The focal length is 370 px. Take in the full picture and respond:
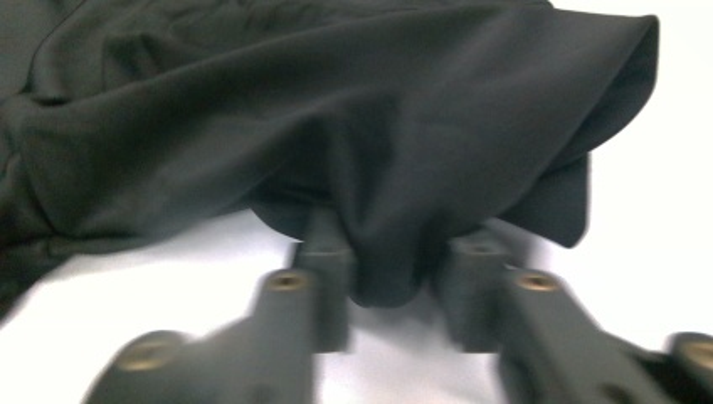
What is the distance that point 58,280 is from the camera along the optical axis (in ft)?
0.295

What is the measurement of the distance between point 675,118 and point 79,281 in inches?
8.12

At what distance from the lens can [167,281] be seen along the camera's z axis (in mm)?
110

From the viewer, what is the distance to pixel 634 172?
129mm

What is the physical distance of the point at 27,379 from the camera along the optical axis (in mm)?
96

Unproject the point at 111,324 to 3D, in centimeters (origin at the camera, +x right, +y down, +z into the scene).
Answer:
(-6.5, 3.2, 9.6)

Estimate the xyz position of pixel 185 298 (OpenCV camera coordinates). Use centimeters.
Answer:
(-4.8, 2.8, 10.4)

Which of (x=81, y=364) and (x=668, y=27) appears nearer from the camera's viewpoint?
(x=81, y=364)

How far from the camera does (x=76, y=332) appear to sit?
103mm

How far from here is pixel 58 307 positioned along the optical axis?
0.105 meters

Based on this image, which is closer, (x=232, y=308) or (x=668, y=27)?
(x=232, y=308)

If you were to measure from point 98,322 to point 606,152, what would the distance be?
0.176 meters

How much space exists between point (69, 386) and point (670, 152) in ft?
0.667

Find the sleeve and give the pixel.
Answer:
(470, 127)

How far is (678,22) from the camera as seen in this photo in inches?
6.77

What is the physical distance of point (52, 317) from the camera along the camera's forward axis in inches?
4.14
